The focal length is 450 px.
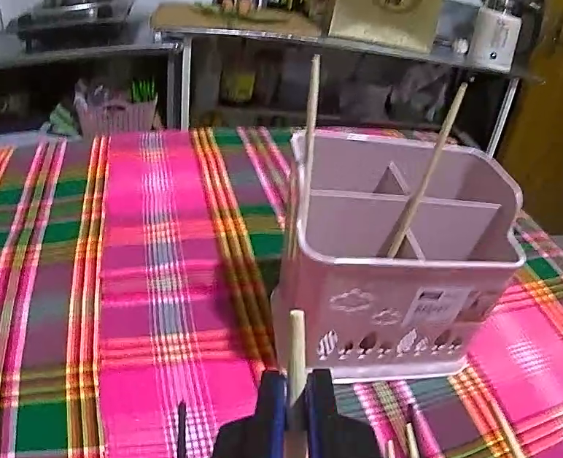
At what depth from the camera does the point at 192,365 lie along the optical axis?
296mm

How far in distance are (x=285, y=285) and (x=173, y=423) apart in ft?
0.402

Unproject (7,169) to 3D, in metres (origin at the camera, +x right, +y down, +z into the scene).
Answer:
(-0.334, -0.078, 0.472)

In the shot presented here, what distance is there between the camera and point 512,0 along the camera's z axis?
1096 millimetres

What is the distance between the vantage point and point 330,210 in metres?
0.271

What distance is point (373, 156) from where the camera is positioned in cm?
30.6

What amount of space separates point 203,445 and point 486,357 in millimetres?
231

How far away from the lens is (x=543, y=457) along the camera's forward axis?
0.253 meters

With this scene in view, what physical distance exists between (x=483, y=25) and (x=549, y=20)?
0.292 metres

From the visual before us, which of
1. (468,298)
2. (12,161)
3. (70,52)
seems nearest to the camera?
(468,298)

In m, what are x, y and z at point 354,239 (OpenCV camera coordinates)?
(0.046, 0.007, 0.283)

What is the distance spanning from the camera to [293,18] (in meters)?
1.243

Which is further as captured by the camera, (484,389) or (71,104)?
(71,104)

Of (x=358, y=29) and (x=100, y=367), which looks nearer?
(x=100, y=367)

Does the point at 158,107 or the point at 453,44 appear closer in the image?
the point at 158,107

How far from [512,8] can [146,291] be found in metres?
1.324

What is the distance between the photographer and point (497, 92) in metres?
1.363

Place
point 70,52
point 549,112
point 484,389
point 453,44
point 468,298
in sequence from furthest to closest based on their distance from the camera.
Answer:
point 549,112 > point 453,44 > point 70,52 > point 484,389 > point 468,298

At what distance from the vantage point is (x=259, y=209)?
0.461m

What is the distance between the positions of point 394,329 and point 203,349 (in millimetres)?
135

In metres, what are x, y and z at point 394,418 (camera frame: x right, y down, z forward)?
(0.076, 0.127, 0.277)

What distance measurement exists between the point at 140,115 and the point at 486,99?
3.831 ft

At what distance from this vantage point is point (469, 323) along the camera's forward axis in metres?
0.284
